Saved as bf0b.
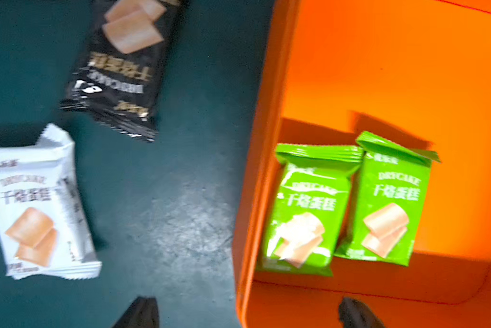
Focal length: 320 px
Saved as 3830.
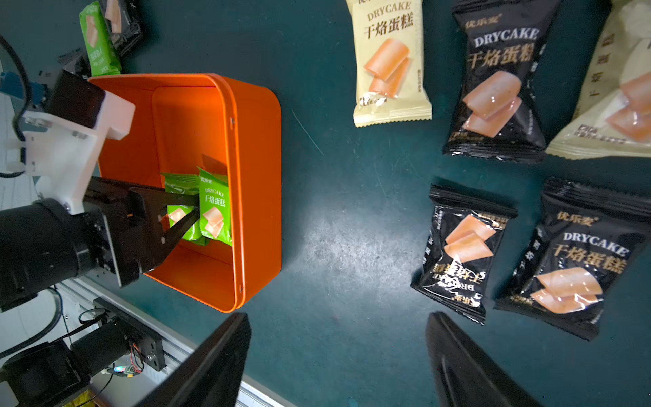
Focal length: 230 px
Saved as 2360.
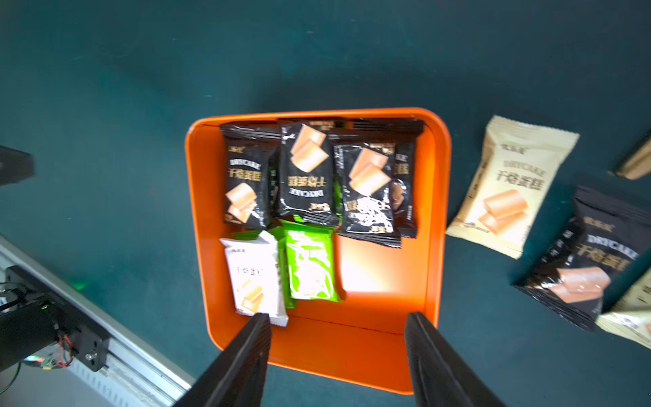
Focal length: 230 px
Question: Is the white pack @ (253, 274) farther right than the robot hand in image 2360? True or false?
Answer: False

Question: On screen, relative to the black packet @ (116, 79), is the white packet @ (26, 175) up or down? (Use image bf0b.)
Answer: Down

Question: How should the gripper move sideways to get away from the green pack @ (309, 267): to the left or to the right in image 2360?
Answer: Right

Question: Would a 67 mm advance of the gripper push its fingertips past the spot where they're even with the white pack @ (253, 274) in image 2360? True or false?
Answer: False

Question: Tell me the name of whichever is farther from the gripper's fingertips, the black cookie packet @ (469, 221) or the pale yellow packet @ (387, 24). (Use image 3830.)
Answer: The pale yellow packet

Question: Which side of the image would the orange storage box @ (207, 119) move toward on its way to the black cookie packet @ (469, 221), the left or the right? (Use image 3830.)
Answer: Right

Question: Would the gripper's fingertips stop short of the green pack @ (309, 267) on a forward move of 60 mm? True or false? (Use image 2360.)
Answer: True

